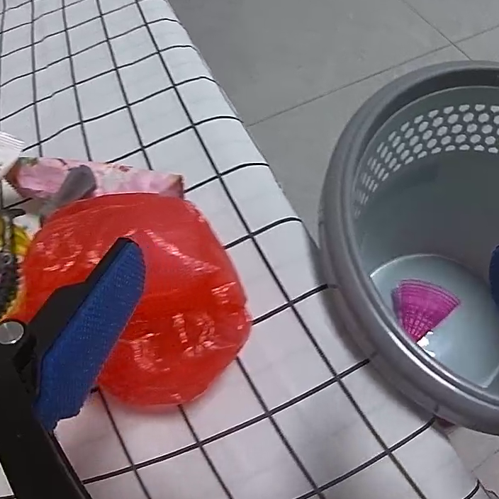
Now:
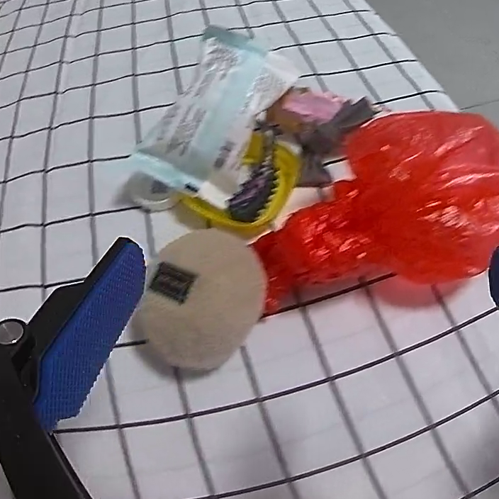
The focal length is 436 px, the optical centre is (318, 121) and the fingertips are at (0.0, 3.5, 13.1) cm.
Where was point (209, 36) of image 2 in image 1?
out of view
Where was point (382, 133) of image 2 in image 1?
[40, 235]
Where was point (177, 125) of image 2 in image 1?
out of view
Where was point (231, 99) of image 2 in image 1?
out of view
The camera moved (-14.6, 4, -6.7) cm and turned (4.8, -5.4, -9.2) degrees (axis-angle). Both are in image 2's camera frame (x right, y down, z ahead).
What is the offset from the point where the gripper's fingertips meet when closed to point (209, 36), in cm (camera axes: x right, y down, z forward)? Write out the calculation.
In image 1: out of view, so can't triangulate
Depth by eye ≈ 26.7 cm
Right of the camera ≈ -6.9 cm
Down from the camera ≈ -5.4 cm
Offset = (right, down, depth) − fingertips = (-6.9, -5.4, 26.7) − (0.0, 3.5, 13.1) = (-6.9, -8.9, 13.6) cm
Would closing now pinch that exact spot? no
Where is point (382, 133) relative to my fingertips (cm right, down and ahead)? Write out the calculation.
In image 1: (40, 235)
Lens distortion: too large to triangulate
Depth by eye ≈ 23.2 cm
Right of the camera = (x − centre x) × depth / focal length = (382 − 318) × 23.2 / 436 = 3.4 cm
Down from the camera = (y − centre y) × depth / focal length = (133 − 121) × 23.2 / 436 = 0.6 cm
Offset = (right, down, depth) − fingertips = (3.4, 0.6, 23.2) − (0.0, 3.5, 13.1) = (3.4, -2.9, 10.1) cm
Would closing now pinch that exact spot? no
